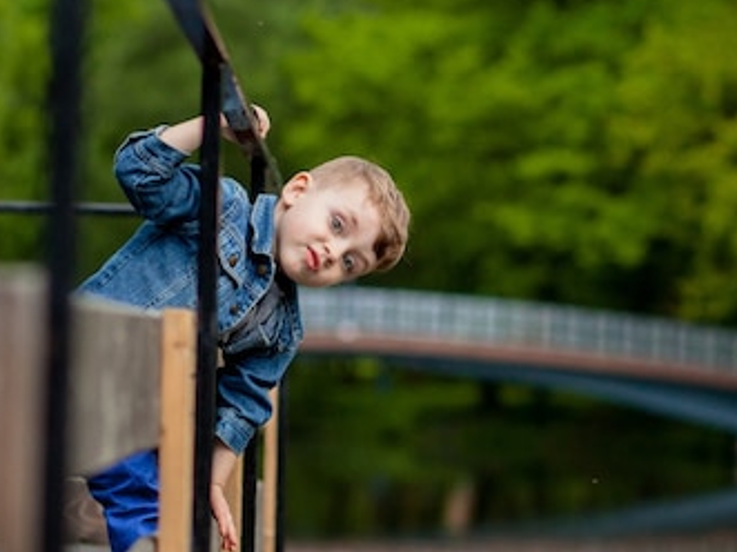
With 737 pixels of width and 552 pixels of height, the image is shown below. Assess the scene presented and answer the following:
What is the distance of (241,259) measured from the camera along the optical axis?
3.56m

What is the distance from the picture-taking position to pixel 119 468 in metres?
3.39

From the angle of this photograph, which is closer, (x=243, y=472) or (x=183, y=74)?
(x=243, y=472)

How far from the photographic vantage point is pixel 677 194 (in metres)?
29.2

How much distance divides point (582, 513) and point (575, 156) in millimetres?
10489

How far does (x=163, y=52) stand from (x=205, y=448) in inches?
1331

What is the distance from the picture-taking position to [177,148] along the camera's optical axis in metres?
3.36

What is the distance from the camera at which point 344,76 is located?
3429 centimetres

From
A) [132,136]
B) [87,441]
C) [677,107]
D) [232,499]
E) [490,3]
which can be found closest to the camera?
[87,441]

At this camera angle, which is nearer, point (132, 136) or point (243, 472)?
point (132, 136)

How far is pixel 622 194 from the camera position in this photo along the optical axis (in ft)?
105

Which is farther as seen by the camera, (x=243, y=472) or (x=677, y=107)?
(x=677, y=107)

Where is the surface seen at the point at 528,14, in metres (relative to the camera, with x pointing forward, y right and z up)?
(33.20, 1.96, 3.19)

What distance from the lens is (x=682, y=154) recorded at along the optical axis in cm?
2831

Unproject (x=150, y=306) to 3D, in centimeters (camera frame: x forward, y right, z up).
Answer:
(349, -28, -4)

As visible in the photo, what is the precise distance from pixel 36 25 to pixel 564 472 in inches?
390

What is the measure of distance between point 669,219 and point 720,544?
12.9 metres

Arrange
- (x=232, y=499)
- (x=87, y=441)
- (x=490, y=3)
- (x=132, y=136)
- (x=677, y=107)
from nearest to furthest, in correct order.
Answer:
(x=87, y=441) → (x=132, y=136) → (x=232, y=499) → (x=677, y=107) → (x=490, y=3)

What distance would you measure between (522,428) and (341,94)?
4.85 metres

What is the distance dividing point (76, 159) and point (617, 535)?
17219 mm

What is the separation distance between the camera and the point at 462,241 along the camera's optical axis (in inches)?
1317

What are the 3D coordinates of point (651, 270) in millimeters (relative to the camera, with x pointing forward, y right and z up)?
(33634, 3503, 69)

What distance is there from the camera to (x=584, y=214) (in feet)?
103
